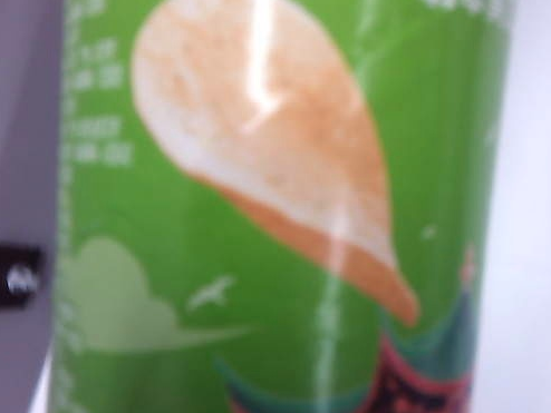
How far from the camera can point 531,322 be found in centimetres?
20.1

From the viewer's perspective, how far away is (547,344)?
0.198 meters

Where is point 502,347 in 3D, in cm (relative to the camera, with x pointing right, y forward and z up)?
(9.2, 20.2, -5.8)

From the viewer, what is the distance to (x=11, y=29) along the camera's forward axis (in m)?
0.619

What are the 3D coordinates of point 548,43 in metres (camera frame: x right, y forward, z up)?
(0.117, 0.219, 0.070)

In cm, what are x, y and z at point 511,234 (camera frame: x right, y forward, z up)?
(9.8, 20.9, -1.2)

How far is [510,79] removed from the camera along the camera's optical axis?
0.221 meters

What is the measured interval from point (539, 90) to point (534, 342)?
0.106 meters

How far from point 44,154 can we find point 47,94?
0.260ft

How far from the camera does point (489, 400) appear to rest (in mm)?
201

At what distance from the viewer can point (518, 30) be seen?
0.224 meters

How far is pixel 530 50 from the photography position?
0.221m

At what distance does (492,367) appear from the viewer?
0.665ft

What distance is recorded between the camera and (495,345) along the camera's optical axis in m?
0.203

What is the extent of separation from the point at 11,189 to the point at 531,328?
25.05 inches
